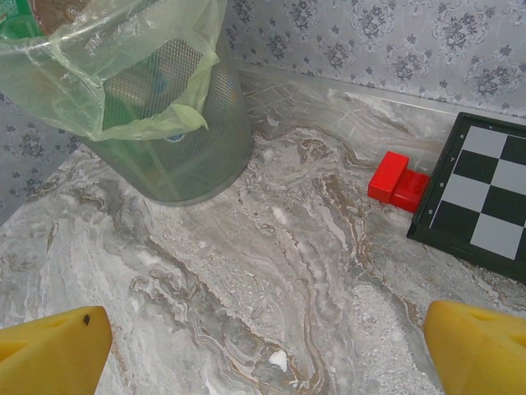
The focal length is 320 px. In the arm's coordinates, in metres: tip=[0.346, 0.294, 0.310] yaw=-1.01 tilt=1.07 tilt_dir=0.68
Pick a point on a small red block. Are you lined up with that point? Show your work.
Small red block: at (395, 178)
Spot straight below the gripper: (328, 392)
Error right in the image: about 0.114 m
Error up in the image: about 0.223 m
Image right, in the arm's axes = (cos(yaw), sin(yaw)) = (cos(-1.01), sin(-1.01)) = (0.532, -0.847)
Image up, in the arm's axes = (-sin(yaw), cos(yaw)) = (0.847, 0.532)
Move = error right * image right + error up * image up = 0.114 * (0.532, -0.847) + 0.223 * (0.847, 0.532) = (0.250, 0.022) m
New position = tip + move = (0.346, 0.294) + (0.250, 0.022) = (0.596, 0.316) m
Distance to move = sqrt(0.250^2 + 0.022^2) = 0.251 m
Lined up (within 0.02 m)? 0.251 >= 0.02, so no
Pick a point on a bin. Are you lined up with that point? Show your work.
Bin: at (163, 140)
Spot straight below the gripper: (328, 392)
Error right in the image: about -0.139 m
Error up in the image: about 0.232 m
Image right, in the arm's axes = (cos(yaw), sin(yaw)) = (cos(-1.01), sin(-1.01)) = (0.532, -0.847)
Image up, in the arm's axes = (-sin(yaw), cos(yaw)) = (0.847, 0.532)
Move = error right * image right + error up * image up = -0.139 * (0.532, -0.847) + 0.232 * (0.847, 0.532) = (0.123, 0.241) m
New position = tip + move = (0.346, 0.294) + (0.123, 0.241) = (0.469, 0.535) m
Distance to move = sqrt(0.123^2 + 0.241^2) = 0.271 m
Lined up (within 0.02 m)? 0.271 >= 0.02, so no
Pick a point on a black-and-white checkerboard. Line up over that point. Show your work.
Black-and-white checkerboard: at (484, 197)
Spot straight below the gripper: (328, 392)
Error right in the image: about 0.197 m
Error up in the image: about 0.175 m
Image right, in the arm's axes = (cos(yaw), sin(yaw)) = (cos(-1.01), sin(-1.01)) = (0.532, -0.847)
Image up, in the arm's axes = (-sin(yaw), cos(yaw)) = (0.847, 0.532)
Move = error right * image right + error up * image up = 0.197 * (0.532, -0.847) + 0.175 * (0.847, 0.532) = (0.253, -0.074) m
New position = tip + move = (0.346, 0.294) + (0.253, -0.074) = (0.599, 0.220) m
Distance to move = sqrt(0.253^2 + (-0.074)^2) = 0.264 m
Lined up to begin with (within 0.02 m)? 0.264 >= 0.02, so no
